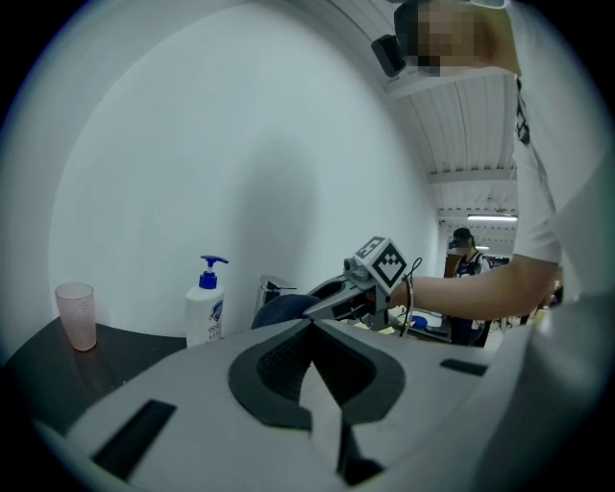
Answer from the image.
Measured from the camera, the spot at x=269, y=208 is 37.2 cm away.
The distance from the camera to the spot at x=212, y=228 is 29.2 cm.
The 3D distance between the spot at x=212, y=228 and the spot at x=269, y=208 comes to 15.1 cm.
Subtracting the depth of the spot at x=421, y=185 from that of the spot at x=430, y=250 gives 53.9 cm.
